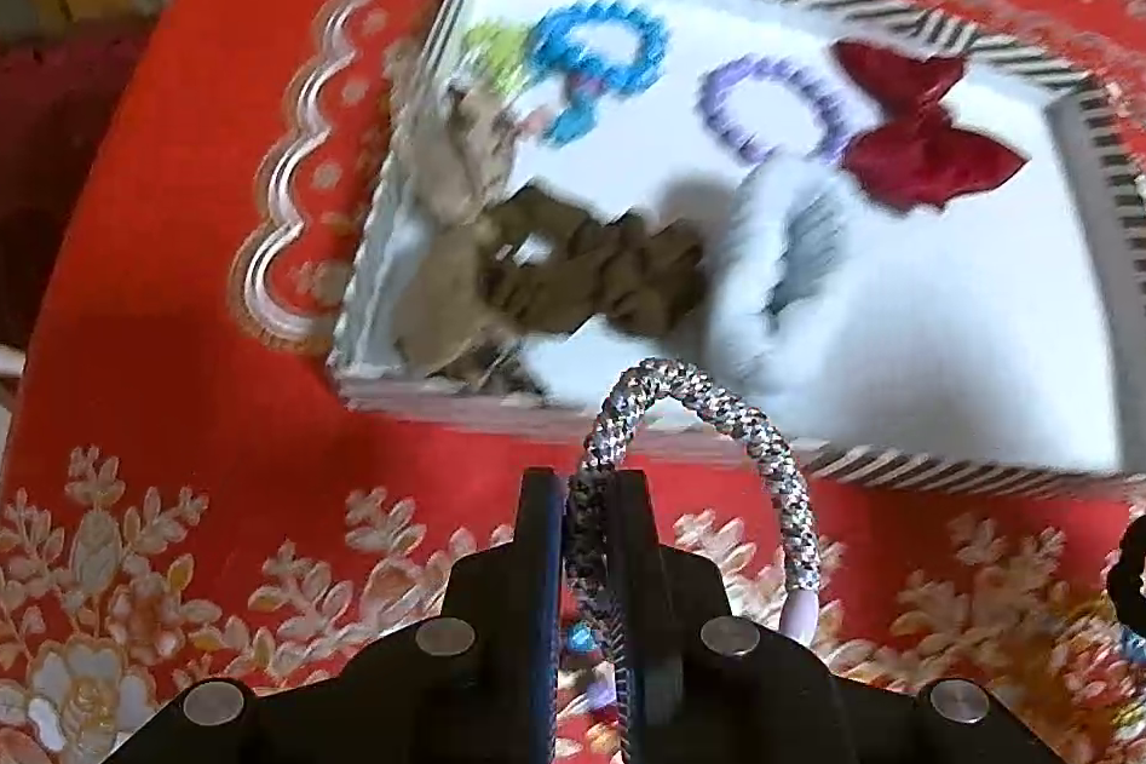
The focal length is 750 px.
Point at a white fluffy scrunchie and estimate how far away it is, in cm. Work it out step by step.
Location: (778, 265)
Edge pixels: (710, 270), (850, 279)
Apparent size = sqrt((850 - 710)**2 + (279 - 270)**2) = 140 px
Actual size ~ 4.5 cm
Depth = focal length * actual size / apparent size = 750 * 4.5 / 140 = 24.1 cm
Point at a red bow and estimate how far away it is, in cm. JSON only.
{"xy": [913, 161], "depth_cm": 28.8}
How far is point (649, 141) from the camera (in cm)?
29.5
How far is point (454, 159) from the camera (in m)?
0.237
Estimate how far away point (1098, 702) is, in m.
0.209
